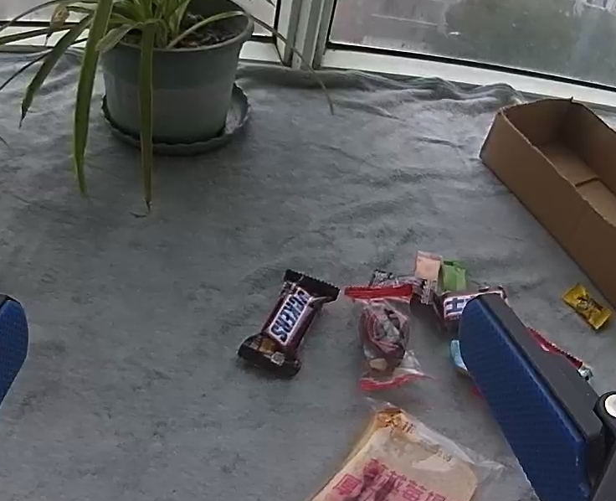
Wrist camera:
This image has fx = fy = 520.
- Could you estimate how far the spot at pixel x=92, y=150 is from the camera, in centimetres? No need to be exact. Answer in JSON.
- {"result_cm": 45}
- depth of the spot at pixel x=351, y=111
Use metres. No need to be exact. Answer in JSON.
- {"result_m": 0.57}
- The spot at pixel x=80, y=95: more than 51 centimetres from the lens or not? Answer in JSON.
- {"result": false}
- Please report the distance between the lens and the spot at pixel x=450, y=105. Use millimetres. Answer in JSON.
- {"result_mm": 628}
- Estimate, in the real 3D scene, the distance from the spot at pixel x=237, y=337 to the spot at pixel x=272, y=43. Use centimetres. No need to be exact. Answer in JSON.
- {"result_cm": 41}
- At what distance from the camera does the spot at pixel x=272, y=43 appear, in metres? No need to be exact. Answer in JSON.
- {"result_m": 0.61}
